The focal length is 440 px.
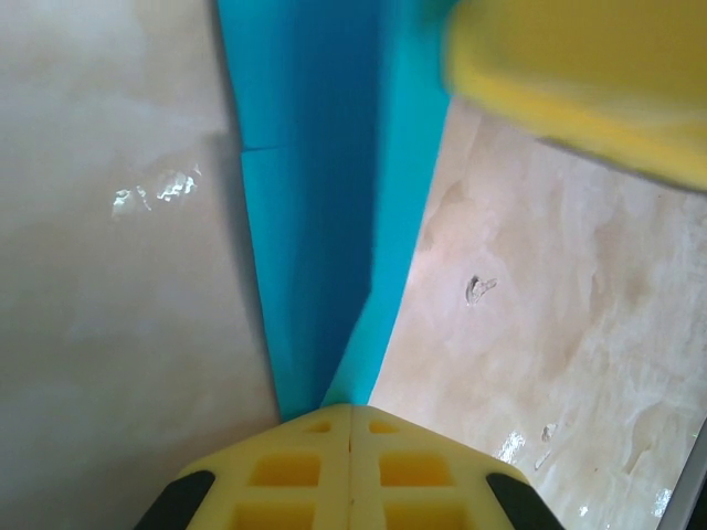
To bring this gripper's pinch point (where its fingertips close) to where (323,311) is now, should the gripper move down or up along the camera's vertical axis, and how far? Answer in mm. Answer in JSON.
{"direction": "up", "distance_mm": 26}

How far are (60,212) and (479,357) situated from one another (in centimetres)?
10.6

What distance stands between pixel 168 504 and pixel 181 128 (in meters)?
0.06

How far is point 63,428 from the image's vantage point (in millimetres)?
63

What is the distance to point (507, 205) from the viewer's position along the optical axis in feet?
0.41

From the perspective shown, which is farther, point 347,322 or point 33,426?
point 347,322

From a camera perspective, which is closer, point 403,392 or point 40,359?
point 40,359

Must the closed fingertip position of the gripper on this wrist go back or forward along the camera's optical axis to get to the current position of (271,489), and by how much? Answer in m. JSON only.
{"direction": "back", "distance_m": 0.034}

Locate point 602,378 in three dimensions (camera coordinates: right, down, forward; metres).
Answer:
(0.106, 0.045, 0.178)

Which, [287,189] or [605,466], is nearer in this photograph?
[287,189]

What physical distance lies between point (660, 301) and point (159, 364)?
0.23 metres

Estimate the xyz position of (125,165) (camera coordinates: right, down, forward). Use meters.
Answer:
(-0.033, -0.016, 0.065)

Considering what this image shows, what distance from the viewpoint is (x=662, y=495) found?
243 mm

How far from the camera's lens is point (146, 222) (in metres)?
0.07

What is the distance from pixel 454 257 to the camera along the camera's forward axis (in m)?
0.11

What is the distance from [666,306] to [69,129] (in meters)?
0.26

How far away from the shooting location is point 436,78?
3.04 inches

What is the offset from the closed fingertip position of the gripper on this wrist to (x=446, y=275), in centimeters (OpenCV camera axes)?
(2.5, -3.3, 1.8)

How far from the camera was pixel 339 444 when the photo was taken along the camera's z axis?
0.07 meters

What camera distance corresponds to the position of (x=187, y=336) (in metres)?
0.07

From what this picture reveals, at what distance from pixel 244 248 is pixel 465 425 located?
84 millimetres

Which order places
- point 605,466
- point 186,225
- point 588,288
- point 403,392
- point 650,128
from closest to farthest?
point 650,128 < point 186,225 < point 403,392 < point 588,288 < point 605,466

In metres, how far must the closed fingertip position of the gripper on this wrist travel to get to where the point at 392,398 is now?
0.01

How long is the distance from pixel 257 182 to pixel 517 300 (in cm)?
9.2

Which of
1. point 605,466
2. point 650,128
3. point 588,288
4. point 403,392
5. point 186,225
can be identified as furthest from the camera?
point 605,466

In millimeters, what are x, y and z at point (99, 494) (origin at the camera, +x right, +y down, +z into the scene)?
(-38, 35, 67)

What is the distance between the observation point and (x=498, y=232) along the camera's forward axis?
0.408 ft
